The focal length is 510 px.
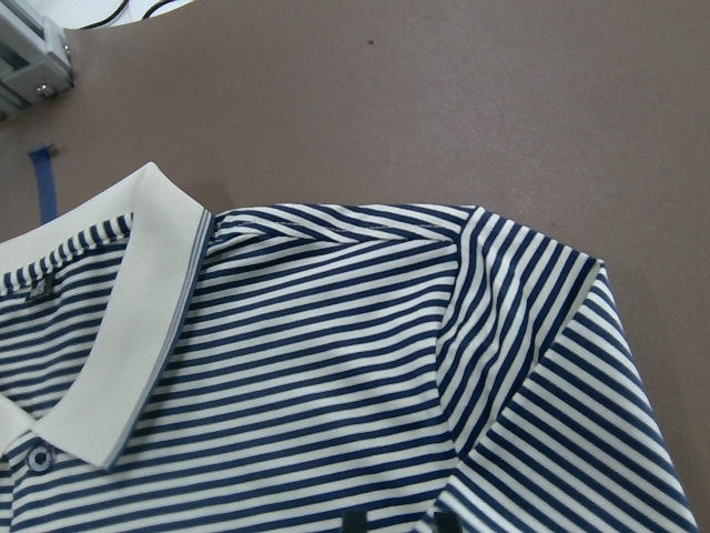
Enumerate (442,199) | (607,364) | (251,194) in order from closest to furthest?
(607,364)
(442,199)
(251,194)

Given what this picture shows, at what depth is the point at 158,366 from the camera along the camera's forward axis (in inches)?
8.45

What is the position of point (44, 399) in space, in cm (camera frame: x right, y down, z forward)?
(-14.0, 6.0, 23.0)

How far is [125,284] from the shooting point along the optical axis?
23.1cm

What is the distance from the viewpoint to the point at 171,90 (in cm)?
27.6

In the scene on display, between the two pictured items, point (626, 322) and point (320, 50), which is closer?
point (626, 322)

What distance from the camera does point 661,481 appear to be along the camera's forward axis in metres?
0.17

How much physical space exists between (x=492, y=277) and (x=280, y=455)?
108mm

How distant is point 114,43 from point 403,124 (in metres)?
0.18

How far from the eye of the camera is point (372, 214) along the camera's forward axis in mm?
222

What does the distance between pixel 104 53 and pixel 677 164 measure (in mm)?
295

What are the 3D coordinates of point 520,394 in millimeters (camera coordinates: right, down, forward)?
(58, 46, 180)

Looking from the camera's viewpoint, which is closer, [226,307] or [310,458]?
[310,458]

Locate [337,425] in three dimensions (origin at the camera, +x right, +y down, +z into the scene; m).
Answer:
(-0.007, 0.062, 0.199)

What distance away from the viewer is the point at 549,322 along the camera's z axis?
18.9 centimetres

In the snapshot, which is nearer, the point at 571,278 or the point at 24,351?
the point at 571,278

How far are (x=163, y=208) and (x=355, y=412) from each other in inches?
4.97

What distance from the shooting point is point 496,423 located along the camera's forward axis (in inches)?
7.12

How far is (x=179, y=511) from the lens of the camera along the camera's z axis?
0.663ft

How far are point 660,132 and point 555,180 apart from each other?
0.05 metres

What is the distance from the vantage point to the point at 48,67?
0.27 meters

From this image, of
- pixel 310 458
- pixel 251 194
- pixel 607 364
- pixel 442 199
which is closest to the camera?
pixel 607 364

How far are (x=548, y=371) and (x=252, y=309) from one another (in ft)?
0.40
